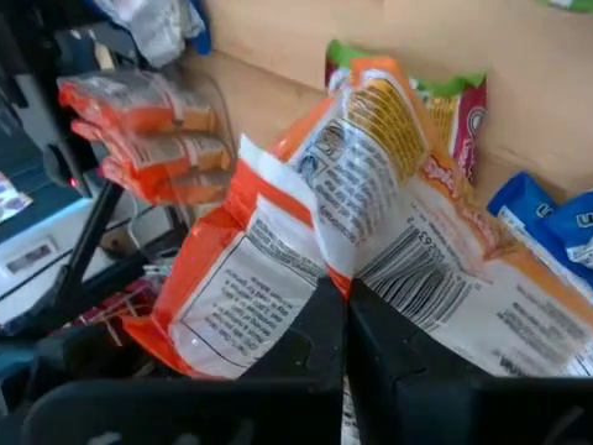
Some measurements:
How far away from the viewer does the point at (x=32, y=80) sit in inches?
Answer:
30.1 inches
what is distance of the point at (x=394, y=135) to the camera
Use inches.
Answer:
4.6 inches
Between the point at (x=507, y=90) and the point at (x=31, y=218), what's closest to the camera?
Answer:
the point at (x=507, y=90)
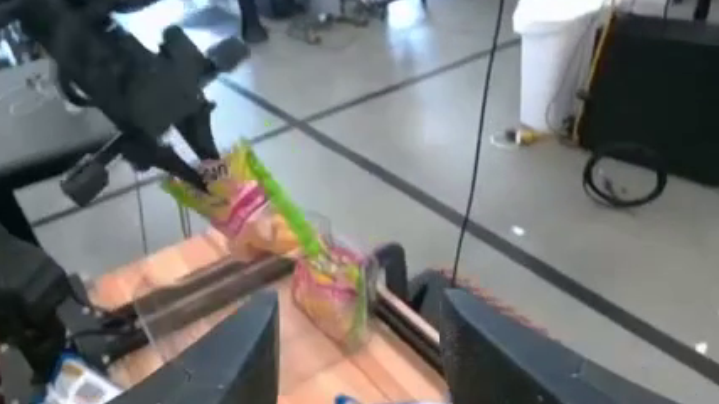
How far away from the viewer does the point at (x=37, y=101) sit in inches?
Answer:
40.4 inches
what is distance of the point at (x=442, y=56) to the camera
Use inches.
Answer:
155.0 inches
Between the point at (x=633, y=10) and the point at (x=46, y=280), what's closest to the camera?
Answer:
the point at (x=46, y=280)
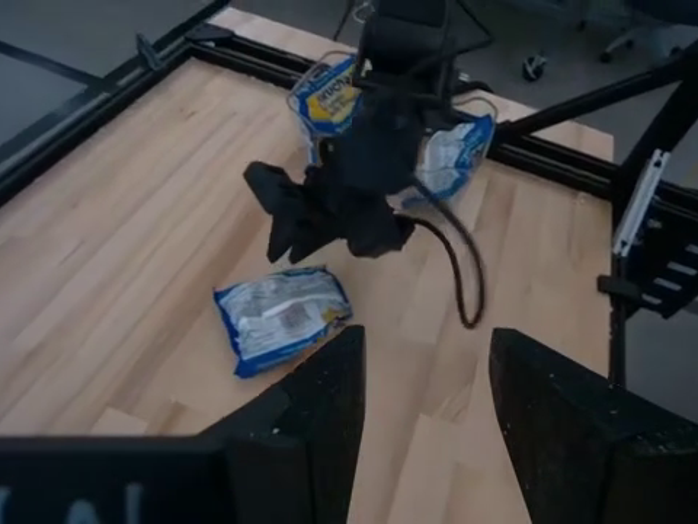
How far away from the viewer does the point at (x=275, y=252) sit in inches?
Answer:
19.2 inches
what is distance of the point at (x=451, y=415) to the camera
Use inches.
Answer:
18.7 inches
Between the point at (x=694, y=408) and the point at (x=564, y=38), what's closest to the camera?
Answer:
the point at (x=694, y=408)
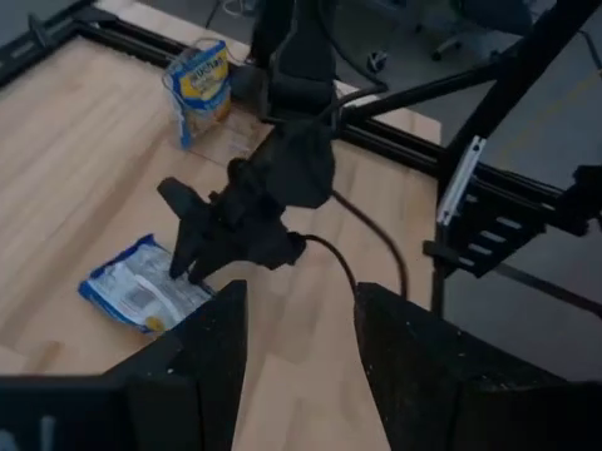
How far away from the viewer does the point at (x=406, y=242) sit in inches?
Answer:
25.8 inches
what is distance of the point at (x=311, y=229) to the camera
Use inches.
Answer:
24.1 inches
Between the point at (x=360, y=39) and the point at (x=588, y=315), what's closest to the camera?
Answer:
the point at (x=588, y=315)
